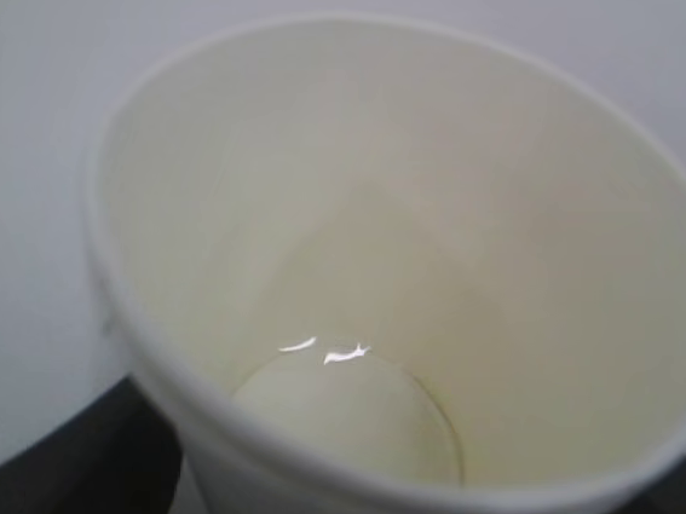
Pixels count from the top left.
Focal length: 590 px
Input: How far would I have to move to get from the surface at <139, 109> to the cup @ <433, 283> in a straight line, in m? Answer in JSON.
Output: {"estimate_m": 0.063}
Input: How far would I have to move to get from the surface at <38, 39> to the surface at <623, 299> in a straight line, in m? Answer in JSON.
Output: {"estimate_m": 0.233}
Input: How far would I have to move to get from the surface at <568, 290> to the surface at <461, 99> in a straight line, in m? Answer in JSON.
Output: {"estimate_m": 0.032}
Input: How far would I have to move to get from the surface at <39, 34> to the surface at <388, 463> in a straight line, in m? Answer in JSON.
Output: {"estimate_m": 0.211}
Input: Is the camera more than 0.06 m away from the cup @ <433, 283>? Answer in JSON.
Output: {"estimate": true}
Input: Tell me which of the surface at <388, 463> and the surface at <568, 290> is more distant from the lens. Answer in JSON.
Output: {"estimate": "surface at <388, 463>"}
Input: Which of these is closer to the viewer: the surface at <139, 109> or the surface at <39, 34>? Answer in JSON.
Output: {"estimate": "surface at <139, 109>"}
Input: What's the camera's distance to the surface at <623, 299>, in m? Answer in JSON.
Output: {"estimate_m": 0.077}
